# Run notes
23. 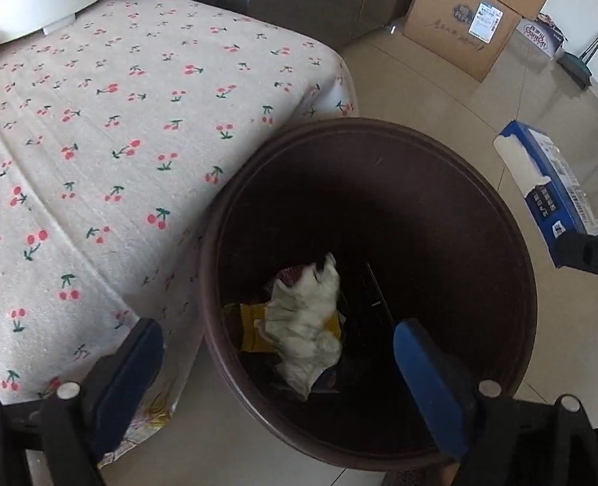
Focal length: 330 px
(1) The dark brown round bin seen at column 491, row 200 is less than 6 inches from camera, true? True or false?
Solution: False
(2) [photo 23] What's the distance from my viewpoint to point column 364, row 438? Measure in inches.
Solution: Approx. 7.2 inches
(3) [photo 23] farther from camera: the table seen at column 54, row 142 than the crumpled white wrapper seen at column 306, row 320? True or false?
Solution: False
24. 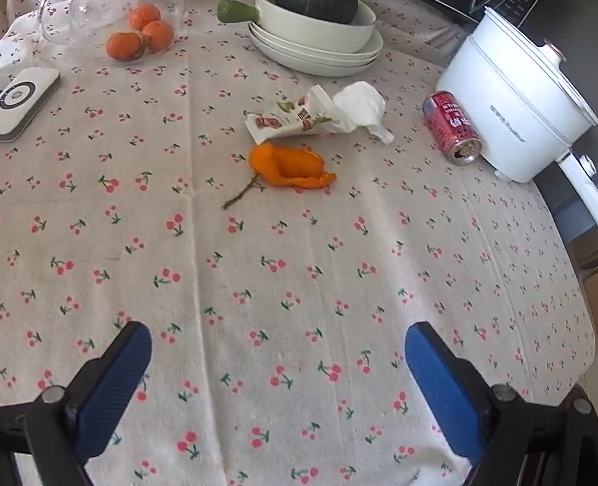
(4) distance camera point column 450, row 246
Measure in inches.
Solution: Approx. 11.4 inches
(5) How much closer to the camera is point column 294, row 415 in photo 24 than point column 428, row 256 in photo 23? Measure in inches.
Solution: 5.7 inches
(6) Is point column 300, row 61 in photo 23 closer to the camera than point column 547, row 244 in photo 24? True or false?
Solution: True
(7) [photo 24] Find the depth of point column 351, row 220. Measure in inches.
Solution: Approx. 10.8 inches
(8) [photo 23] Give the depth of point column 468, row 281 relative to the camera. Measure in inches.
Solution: Approx. 11.5 inches
